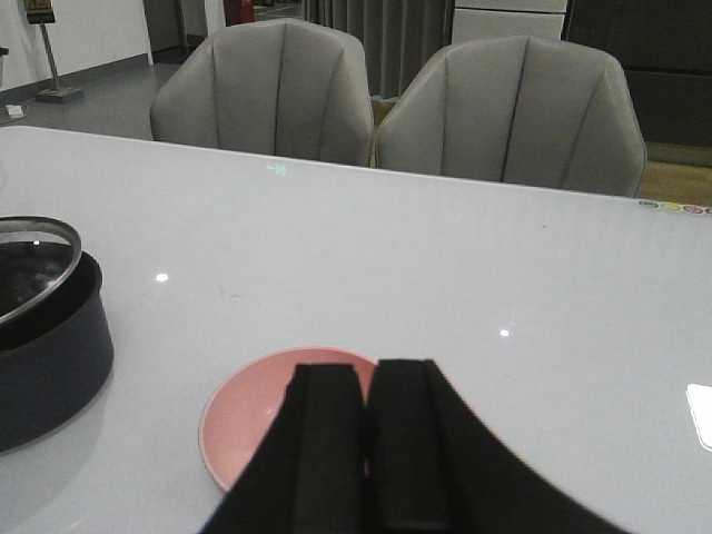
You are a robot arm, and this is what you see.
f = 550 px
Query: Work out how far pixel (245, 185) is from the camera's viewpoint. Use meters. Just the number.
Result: 0.82
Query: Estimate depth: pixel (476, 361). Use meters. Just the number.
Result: 0.49
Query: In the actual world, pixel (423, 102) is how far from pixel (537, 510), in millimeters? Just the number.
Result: 1061
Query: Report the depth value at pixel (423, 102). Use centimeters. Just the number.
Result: 107
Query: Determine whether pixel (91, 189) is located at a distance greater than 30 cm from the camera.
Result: Yes
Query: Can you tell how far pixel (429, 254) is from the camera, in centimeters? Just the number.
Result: 65
